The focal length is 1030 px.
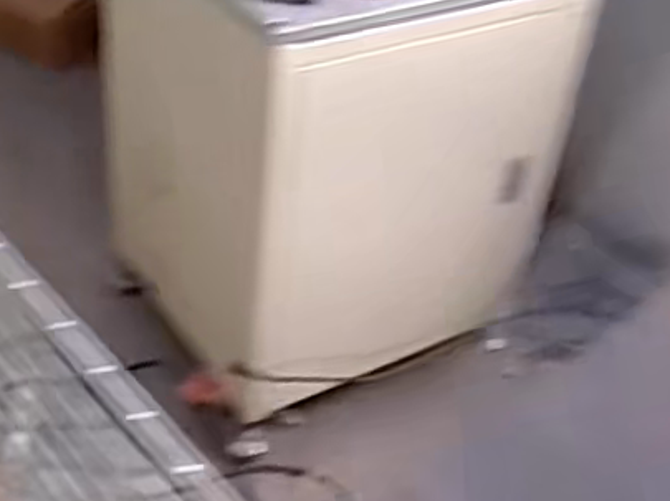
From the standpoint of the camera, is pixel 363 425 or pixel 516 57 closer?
pixel 516 57

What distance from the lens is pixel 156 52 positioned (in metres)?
1.485

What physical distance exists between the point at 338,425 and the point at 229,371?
228mm

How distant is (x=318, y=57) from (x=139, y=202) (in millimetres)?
565

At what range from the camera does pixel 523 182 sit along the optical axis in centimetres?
160.3

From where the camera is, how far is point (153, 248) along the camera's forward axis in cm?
166.6

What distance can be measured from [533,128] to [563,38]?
0.472 ft

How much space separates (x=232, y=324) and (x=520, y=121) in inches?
20.40

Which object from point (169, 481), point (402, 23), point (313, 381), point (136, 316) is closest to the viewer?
point (169, 481)

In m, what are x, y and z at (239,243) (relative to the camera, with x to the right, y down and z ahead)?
(-0.130, -0.009, 1.396)

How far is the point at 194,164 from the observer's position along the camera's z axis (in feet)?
4.826

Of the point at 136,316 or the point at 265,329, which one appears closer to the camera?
the point at 265,329

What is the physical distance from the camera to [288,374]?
4.852ft

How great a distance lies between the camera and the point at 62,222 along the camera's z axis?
6.361ft

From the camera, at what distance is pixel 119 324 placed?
1.762 m

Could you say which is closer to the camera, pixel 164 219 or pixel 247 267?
pixel 247 267

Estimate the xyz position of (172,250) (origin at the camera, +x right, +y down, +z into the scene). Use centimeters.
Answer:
(-25.3, 0.0, 160.8)

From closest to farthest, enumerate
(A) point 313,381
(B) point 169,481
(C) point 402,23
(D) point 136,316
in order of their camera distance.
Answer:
(B) point 169,481 → (C) point 402,23 → (A) point 313,381 → (D) point 136,316

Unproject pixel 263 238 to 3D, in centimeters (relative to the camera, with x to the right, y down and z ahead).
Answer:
(-9.3, -1.5, 133.9)

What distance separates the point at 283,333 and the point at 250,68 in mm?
387

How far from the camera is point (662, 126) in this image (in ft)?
5.177

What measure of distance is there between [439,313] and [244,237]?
394 mm

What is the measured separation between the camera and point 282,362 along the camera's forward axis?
145.0cm
